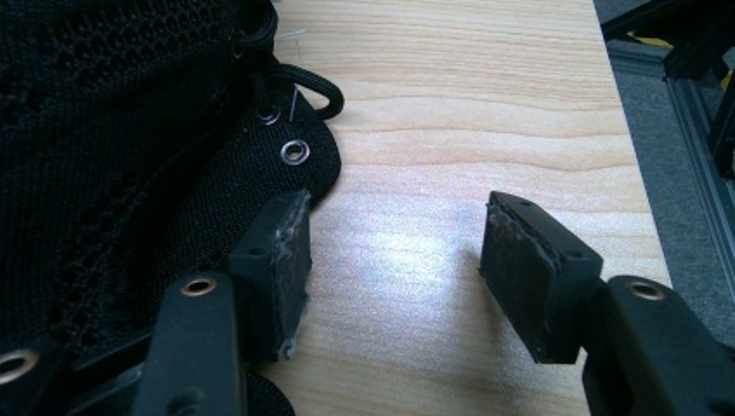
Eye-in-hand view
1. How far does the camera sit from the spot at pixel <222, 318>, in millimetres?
57 millimetres
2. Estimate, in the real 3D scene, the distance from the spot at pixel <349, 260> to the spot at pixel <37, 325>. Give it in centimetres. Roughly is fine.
7 centimetres
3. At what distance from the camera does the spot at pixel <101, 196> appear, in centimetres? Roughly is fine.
8 centimetres
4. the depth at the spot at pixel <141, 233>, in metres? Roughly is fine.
0.09 metres
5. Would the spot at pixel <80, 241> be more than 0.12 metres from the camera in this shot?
no
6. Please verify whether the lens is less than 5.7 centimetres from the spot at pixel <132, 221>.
no
